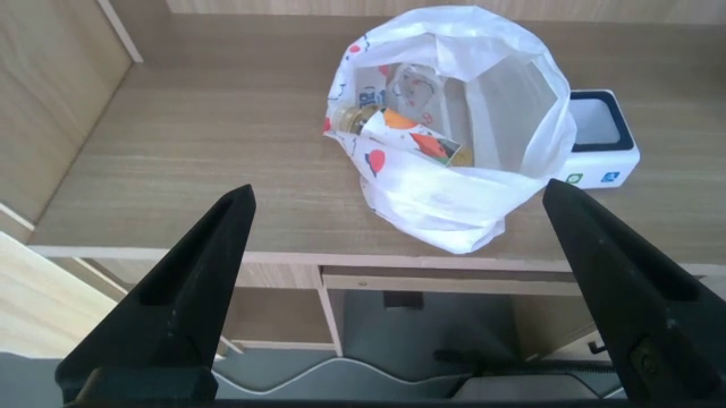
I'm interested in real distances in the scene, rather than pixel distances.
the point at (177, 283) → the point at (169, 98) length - 545 millimeters
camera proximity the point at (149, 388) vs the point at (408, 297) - the point at (149, 388)
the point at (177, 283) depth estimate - 90 millimeters
